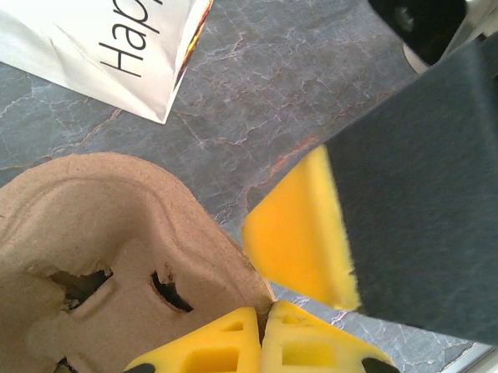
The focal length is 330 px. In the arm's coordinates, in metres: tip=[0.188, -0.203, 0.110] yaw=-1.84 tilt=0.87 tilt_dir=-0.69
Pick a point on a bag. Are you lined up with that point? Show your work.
Bag: at (119, 52)
Where the gripper would land if it went straight down: (267, 322)
Gap right in the picture: about -0.052 m
Gap up in the picture: about 0.116 m
Picture right, in the arm's axes = (cos(yaw), sin(yaw)) = (cos(-1.84), sin(-1.84)) = (-0.266, -0.964)
Picture up, in the arm's axes = (-sin(yaw), cos(yaw)) = (0.964, -0.266)
Move = gap right * picture right + gap up * picture up = -0.052 * (-0.266, -0.964) + 0.116 * (0.964, -0.266) = (0.126, 0.019) m
Target = tip + move = (0.188, -0.203) + (0.126, 0.019) = (0.314, -0.184) m
Length of the move = sqrt(0.126^2 + 0.019^2) = 0.127 m
Lined up (within 0.02 m)? 0.127 >= 0.02, so no
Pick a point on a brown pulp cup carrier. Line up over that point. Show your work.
Brown pulp cup carrier: at (118, 264)
Where the gripper would land if it went straight down: (267, 322)
Gap right in the picture: about -0.040 m
Gap up in the picture: about 0.021 m
Picture right, in the arm's axes = (cos(yaw), sin(yaw)) = (cos(-1.84), sin(-1.84)) = (-0.266, -0.964)
Picture up, in the arm's axes = (-sin(yaw), cos(yaw)) = (0.964, -0.266)
Move = gap right * picture right + gap up * picture up = -0.040 * (-0.266, -0.964) + 0.021 * (0.964, -0.266) = (0.031, 0.033) m
Target = tip + move = (0.188, -0.203) + (0.031, 0.033) = (0.219, -0.170) m
Length of the move = sqrt(0.031^2 + 0.033^2) = 0.045 m
Lined up before the move (within 0.02 m)? 0.045 >= 0.02, so no
